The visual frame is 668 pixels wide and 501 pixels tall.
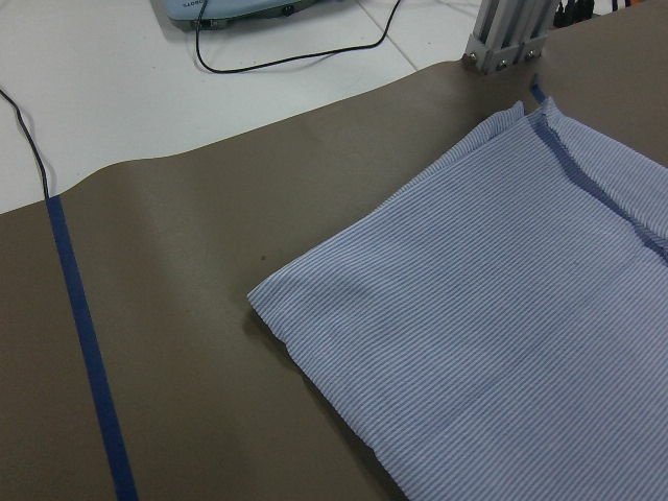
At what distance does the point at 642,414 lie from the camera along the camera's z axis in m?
0.284

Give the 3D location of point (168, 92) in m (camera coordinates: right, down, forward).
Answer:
(-0.194, -0.188, 0.568)

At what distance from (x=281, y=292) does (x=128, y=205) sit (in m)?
0.136

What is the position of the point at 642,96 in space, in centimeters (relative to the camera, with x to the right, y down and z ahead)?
(27.3, -13.9, 42.9)

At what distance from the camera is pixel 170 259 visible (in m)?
0.331

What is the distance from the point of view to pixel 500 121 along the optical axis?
1.295 ft

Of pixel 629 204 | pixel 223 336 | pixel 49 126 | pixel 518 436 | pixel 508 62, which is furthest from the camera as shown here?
pixel 49 126

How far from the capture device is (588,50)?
46.0 centimetres

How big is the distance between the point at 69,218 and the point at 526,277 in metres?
0.323

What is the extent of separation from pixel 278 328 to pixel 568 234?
0.216 m

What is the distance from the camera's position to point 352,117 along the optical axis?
0.405 metres

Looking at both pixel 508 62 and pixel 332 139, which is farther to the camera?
pixel 508 62

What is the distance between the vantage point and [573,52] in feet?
1.500

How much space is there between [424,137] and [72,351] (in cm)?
29.7

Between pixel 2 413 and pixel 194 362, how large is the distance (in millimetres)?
110

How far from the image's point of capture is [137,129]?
1.760 ft

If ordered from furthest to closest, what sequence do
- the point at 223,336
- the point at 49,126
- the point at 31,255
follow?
the point at 49,126, the point at 31,255, the point at 223,336

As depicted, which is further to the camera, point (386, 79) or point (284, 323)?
point (386, 79)

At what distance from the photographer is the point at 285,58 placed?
1.983 feet

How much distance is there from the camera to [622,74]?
444 mm

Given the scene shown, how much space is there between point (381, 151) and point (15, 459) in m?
0.313

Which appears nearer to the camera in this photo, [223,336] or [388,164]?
[223,336]

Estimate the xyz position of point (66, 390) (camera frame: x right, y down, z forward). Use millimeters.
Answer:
(-157, 81, 284)
